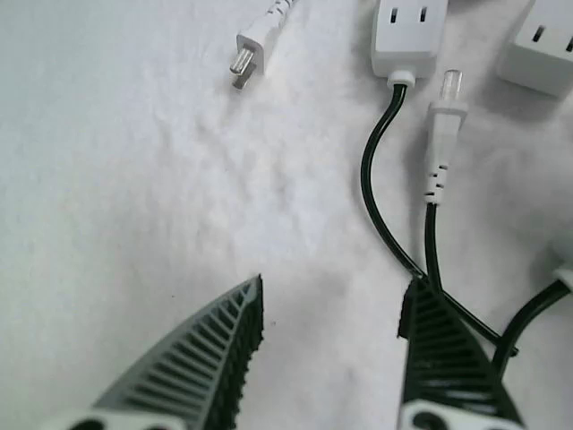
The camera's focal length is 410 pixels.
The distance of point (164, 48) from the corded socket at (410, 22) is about eleven centimetres.
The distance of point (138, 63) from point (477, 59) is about fifteen centimetres.
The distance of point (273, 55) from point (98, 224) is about eleven centimetres.
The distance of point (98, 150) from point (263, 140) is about eight centimetres.
